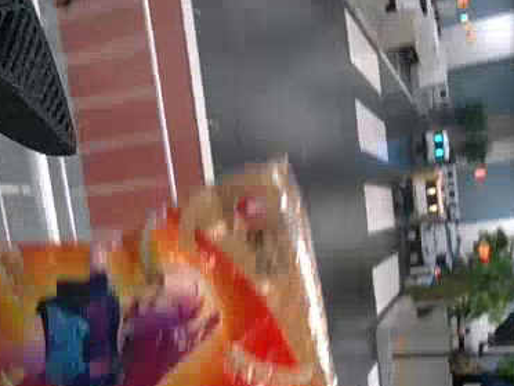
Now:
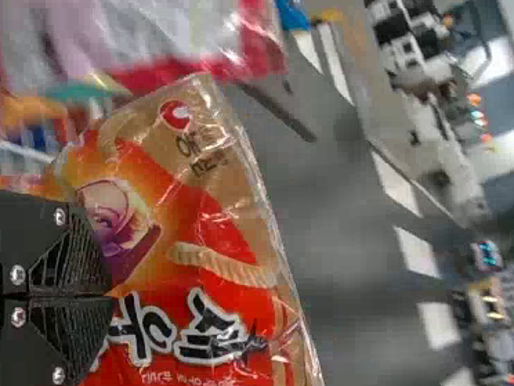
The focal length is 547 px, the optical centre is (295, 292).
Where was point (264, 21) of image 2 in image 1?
out of view
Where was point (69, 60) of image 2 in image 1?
out of view
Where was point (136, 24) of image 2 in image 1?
out of view
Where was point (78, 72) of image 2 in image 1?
out of view
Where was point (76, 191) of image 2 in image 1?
moved
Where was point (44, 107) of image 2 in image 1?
out of view
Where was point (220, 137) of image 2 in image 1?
moved
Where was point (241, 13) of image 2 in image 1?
out of view
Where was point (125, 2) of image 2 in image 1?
out of view
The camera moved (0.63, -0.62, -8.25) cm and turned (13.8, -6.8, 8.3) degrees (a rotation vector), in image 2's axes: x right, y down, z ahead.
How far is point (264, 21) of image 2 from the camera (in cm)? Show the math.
Match in image 1: out of view, so can't triangulate
Depth ≈ 40.9 cm
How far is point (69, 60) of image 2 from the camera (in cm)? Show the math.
Match in image 1: out of view, so can't triangulate
Depth ≈ 37.9 cm
